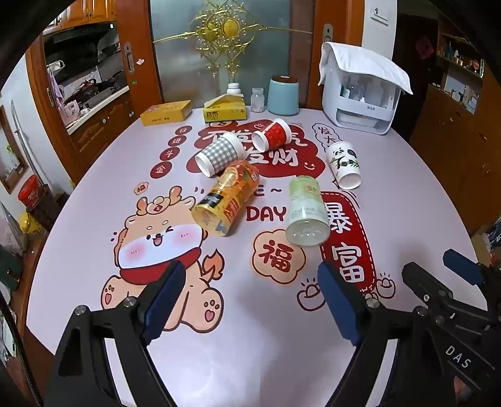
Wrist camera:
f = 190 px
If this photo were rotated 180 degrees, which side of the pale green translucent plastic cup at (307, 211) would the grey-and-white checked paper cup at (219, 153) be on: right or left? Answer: right
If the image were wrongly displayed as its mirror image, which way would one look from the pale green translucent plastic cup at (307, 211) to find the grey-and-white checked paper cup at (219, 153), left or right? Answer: right
